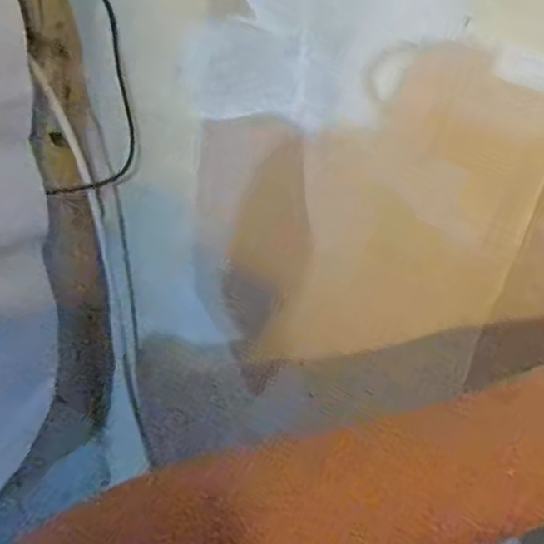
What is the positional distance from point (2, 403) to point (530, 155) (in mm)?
393

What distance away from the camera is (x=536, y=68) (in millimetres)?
240

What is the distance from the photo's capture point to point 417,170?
30.3cm

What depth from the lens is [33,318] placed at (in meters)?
0.430

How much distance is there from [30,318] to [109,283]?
0.081 m

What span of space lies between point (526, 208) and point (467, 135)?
0.146 ft

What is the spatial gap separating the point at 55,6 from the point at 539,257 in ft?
1.178

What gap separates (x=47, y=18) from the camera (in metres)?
0.397

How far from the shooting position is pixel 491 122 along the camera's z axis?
0.265 metres

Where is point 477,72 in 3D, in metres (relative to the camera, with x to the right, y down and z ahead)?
(0.095, -0.092, 0.256)

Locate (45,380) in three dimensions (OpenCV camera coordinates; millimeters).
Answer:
(-173, 80, 467)

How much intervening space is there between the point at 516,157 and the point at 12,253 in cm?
31.7

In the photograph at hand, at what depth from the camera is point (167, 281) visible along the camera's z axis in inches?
18.92

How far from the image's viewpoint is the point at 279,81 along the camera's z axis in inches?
12.78

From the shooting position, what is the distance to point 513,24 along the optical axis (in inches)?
9.33

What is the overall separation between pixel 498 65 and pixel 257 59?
0.138m

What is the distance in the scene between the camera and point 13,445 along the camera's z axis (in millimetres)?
473

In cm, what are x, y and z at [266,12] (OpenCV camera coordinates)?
(-0.2, -14.3, 30.6)
